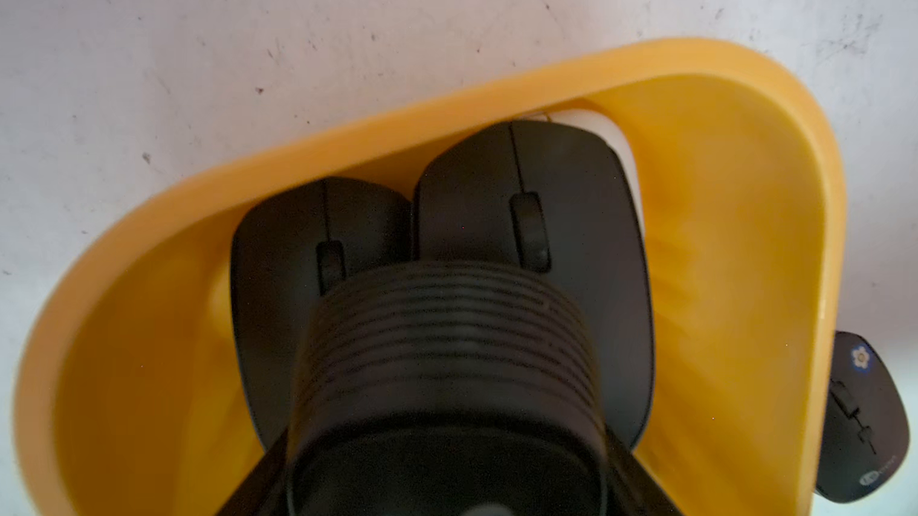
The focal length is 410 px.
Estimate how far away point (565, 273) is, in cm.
9.1
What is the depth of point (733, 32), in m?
0.141
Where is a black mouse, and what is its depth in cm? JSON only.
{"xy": [865, 420], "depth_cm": 18.5}
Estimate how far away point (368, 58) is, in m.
0.117
